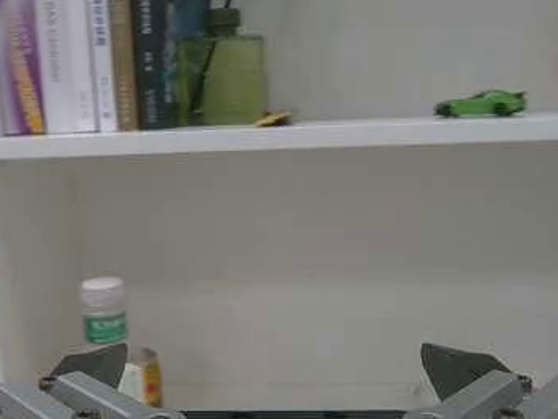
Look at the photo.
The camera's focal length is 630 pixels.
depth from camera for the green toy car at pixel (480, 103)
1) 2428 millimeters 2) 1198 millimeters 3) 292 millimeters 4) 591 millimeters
4

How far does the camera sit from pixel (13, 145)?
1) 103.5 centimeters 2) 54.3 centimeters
2

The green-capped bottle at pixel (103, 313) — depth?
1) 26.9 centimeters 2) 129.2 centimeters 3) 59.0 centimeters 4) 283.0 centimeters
3

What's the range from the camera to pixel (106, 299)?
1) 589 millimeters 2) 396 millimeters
1

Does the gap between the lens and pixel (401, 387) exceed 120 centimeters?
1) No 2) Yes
1

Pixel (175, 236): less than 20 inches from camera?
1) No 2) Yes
1

